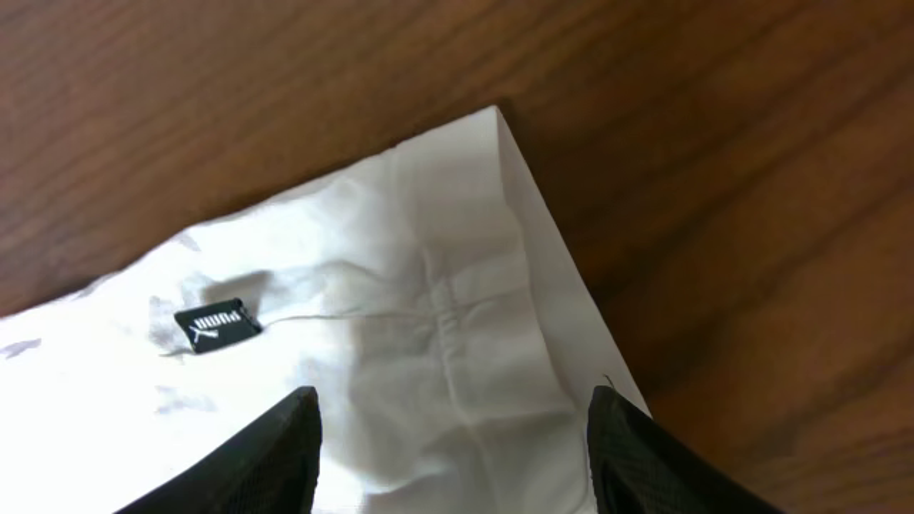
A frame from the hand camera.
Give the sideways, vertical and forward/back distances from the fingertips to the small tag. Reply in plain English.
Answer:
Travel 5.8 cm to the left, 0.8 cm up and 2.4 cm forward.
